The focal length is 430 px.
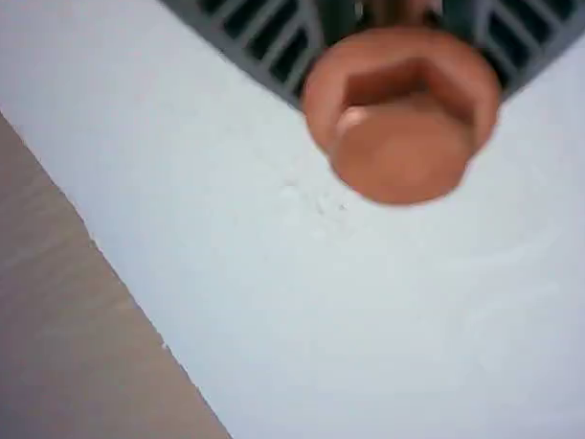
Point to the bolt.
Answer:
(402, 121)

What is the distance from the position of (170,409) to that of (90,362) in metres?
0.05

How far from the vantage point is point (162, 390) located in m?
0.22

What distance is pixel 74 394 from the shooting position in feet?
0.67

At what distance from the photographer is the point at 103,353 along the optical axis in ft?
0.71

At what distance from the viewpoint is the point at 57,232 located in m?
0.23

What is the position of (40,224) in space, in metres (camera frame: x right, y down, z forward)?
(-0.132, 0.003, 0.225)

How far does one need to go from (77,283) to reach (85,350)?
0.112ft

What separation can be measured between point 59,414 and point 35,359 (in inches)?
1.08

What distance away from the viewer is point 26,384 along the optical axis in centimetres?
19.6

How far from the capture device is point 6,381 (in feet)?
0.63

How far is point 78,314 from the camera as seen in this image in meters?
0.22

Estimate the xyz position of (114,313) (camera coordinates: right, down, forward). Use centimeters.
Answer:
(-9.3, 4.9, 22.5)

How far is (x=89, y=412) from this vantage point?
204 mm
